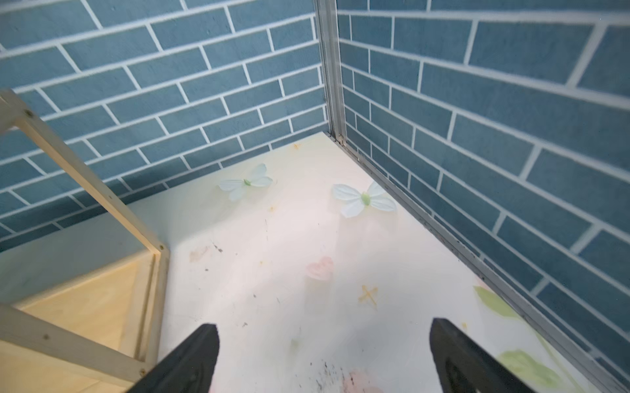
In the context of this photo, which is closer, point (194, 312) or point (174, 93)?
point (194, 312)

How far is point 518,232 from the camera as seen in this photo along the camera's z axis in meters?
0.252

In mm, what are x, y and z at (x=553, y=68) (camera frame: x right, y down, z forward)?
(190, -102, 179)

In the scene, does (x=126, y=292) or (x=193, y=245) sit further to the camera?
(x=193, y=245)

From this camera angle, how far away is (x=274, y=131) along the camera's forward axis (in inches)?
21.18

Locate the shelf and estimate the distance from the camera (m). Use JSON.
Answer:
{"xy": [85, 306], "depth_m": 0.283}

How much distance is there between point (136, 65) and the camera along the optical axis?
0.375 meters

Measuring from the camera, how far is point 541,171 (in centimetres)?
21.2

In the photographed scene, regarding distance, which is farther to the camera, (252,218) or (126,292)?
(252,218)

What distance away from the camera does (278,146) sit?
564 millimetres

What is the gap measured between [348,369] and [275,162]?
385 millimetres

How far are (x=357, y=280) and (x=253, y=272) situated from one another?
14.0cm

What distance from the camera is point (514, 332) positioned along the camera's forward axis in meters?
0.210

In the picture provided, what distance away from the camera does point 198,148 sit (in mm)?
486

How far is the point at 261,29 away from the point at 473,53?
0.365 metres

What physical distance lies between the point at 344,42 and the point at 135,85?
1.285 ft

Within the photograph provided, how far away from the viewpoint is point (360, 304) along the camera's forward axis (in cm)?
25.1

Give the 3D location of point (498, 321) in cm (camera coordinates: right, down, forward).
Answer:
(17.8, 10.9, 21.8)
